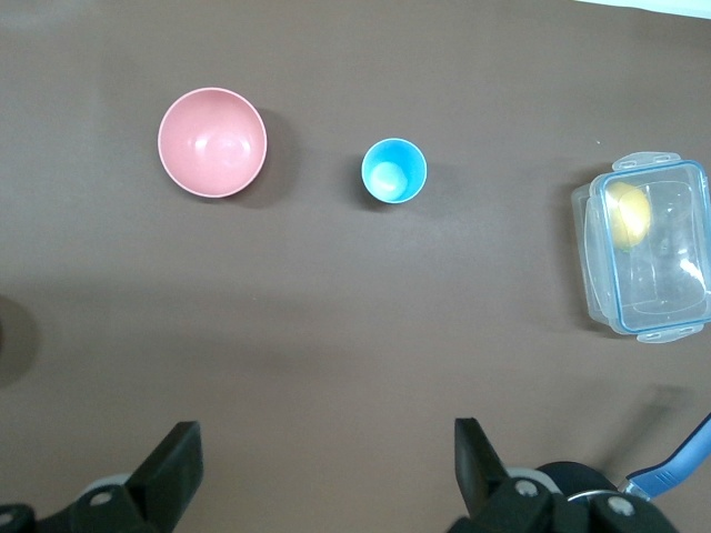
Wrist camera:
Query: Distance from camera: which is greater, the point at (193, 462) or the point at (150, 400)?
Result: The point at (150, 400)
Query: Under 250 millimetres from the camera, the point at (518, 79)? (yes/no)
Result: No
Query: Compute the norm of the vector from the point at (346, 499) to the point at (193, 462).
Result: 531 millimetres
